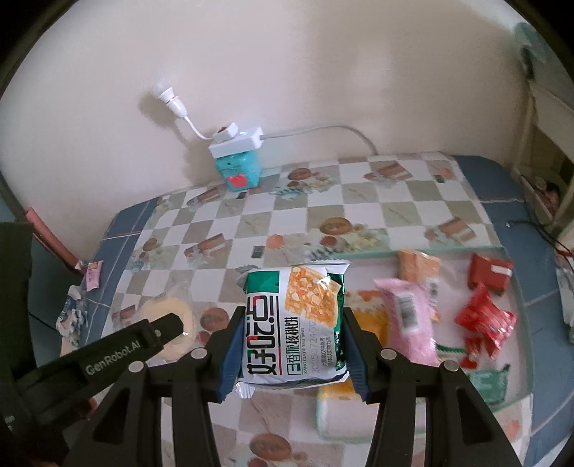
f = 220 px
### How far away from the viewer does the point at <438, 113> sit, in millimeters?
326 millimeters

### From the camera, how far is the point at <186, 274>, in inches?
14.4 inches

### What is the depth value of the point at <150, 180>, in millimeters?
532 millimeters

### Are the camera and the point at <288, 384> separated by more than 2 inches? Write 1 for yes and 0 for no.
1

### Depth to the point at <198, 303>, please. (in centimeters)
32.5 centimeters

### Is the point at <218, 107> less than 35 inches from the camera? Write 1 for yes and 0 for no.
1

